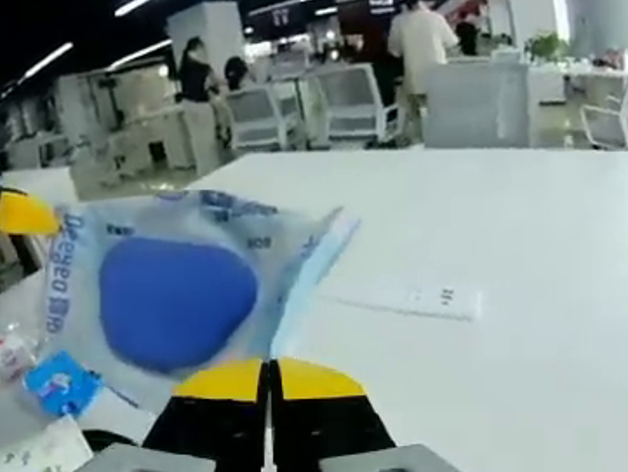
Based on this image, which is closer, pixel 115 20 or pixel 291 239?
pixel 291 239

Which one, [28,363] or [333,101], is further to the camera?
[333,101]

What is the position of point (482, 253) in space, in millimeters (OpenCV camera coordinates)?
(226, 28, 456)

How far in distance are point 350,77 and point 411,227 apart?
2172mm

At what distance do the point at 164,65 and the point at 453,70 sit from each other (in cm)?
499.3

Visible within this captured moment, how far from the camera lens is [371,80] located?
235.0 centimetres

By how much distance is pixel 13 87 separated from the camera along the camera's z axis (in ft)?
11.79

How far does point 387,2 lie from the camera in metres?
2.78

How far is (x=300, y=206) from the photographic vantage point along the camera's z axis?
2.294ft

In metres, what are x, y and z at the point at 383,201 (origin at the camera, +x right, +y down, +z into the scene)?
(0.126, -0.061, 0.658)

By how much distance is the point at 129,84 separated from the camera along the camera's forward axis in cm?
454.8

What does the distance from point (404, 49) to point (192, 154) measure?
2.60m

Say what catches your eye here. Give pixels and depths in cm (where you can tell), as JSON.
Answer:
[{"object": "clear bottle", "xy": [2, 354]}, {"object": "white packet", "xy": [44, 462], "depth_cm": 16.9}, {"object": "blue wrapped pack", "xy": [61, 385], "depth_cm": 30.6}]

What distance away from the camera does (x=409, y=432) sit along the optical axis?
25.6 centimetres

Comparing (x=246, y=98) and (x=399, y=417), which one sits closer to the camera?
(x=399, y=417)

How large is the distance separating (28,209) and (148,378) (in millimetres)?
146

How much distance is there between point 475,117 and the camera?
1361 millimetres

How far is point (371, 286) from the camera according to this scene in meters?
0.44
